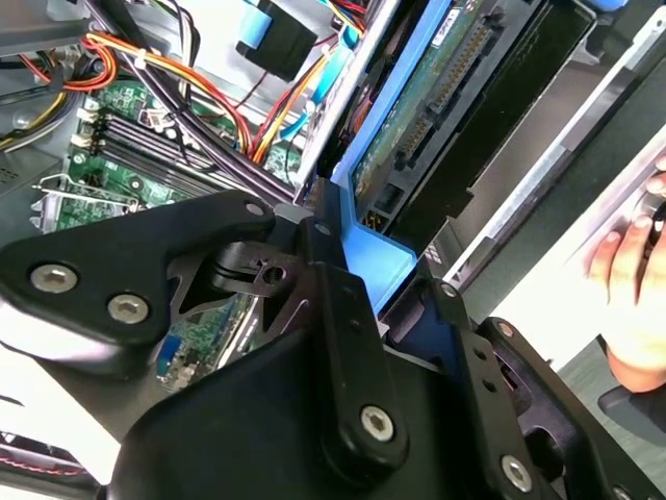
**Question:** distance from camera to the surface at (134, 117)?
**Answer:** Around 0.29 meters.

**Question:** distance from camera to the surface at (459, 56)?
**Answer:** Around 0.12 meters.

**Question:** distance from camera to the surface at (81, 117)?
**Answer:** Around 0.28 meters.

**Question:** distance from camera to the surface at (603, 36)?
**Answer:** Around 0.14 meters.

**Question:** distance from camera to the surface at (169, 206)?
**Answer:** Around 0.09 meters.

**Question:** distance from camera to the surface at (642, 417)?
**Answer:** Around 0.61 meters.

